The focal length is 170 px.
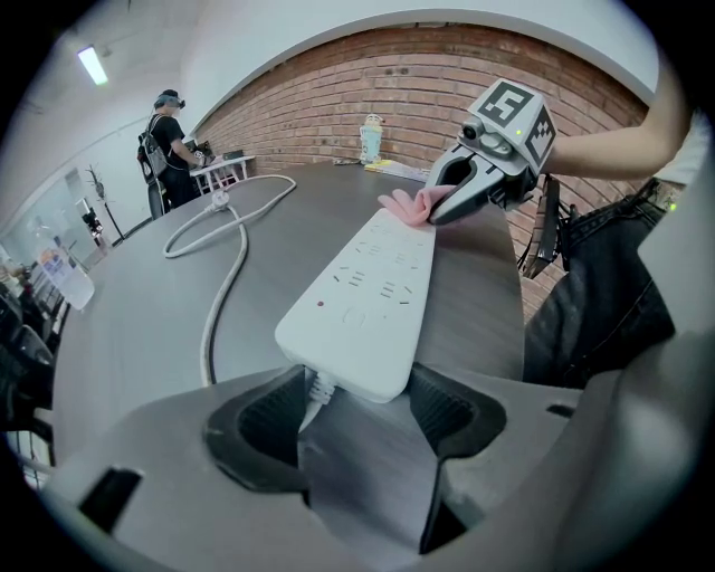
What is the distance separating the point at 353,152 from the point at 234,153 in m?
1.64

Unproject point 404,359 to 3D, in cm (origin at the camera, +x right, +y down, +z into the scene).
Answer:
(2.9, 4.8, 10.0)

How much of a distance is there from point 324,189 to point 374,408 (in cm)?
43.8

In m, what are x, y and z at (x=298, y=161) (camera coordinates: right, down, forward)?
(-0.446, -0.910, 1.058)

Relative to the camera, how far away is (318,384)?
0.10 metres

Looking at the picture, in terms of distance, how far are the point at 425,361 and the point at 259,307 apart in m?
0.15

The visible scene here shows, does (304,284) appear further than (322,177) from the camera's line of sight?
No

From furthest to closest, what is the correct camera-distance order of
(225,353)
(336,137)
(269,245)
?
(336,137)
(269,245)
(225,353)

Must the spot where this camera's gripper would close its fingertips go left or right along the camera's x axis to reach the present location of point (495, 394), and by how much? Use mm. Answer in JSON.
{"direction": "right", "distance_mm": 41}

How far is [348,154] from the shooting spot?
0.83 m

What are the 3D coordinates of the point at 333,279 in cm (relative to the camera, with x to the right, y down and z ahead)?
(-2.0, -0.3, 13.0)

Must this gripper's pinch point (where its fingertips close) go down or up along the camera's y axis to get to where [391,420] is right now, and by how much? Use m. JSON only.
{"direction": "down", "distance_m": 0.034}

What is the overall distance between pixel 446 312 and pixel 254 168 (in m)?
2.16

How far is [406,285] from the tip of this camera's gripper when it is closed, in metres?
0.06

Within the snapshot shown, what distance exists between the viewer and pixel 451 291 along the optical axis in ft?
0.55

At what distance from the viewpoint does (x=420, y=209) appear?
18.8 cm

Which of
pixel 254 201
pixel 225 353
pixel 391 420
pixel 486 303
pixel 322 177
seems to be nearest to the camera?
pixel 391 420

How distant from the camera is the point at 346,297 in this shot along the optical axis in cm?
11.9

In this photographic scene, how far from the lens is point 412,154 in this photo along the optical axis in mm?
666

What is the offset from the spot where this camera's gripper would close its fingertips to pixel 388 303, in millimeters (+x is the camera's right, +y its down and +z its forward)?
(13, -39, 8)

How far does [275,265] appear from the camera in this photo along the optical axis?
18.3 cm

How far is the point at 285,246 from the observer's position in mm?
209

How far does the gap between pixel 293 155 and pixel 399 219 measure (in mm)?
1337

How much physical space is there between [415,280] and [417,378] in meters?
0.08

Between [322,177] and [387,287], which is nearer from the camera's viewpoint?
[387,287]

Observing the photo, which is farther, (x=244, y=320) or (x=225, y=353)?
(x=244, y=320)

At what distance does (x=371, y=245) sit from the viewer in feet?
0.54
